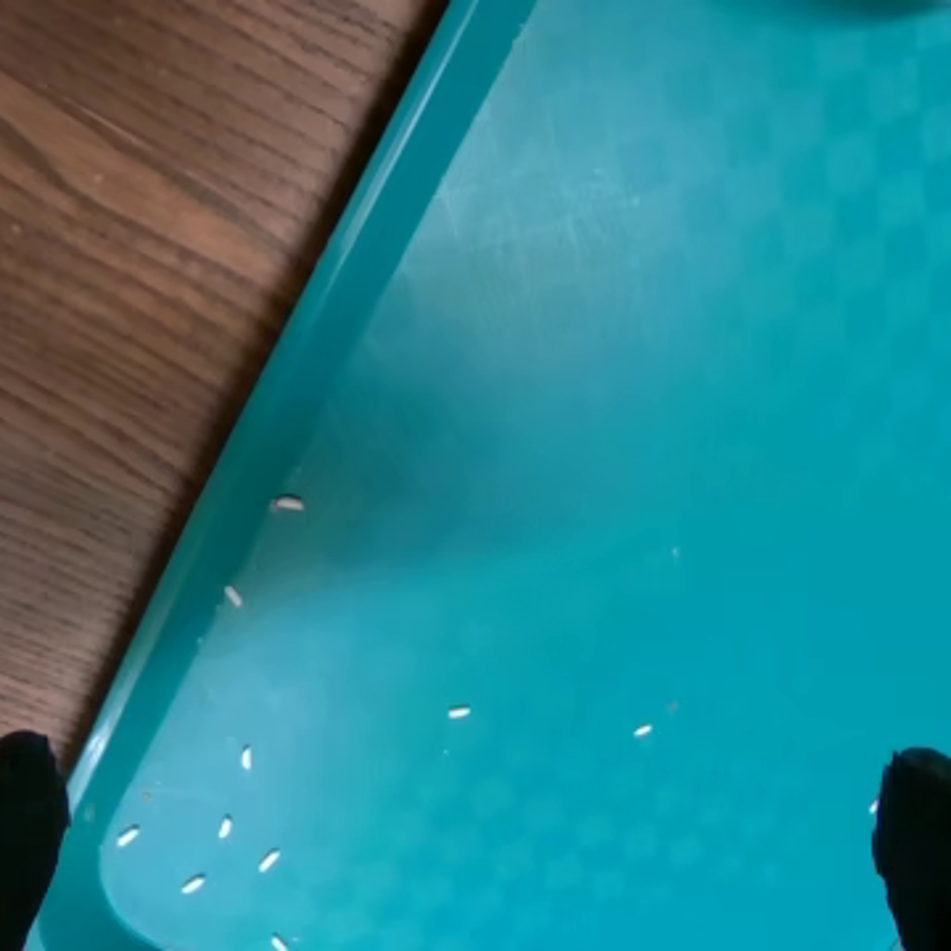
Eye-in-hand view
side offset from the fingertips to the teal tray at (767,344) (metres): 0.073 to the right
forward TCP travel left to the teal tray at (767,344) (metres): 0.134
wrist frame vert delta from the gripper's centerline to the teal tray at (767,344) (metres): 0.009 up
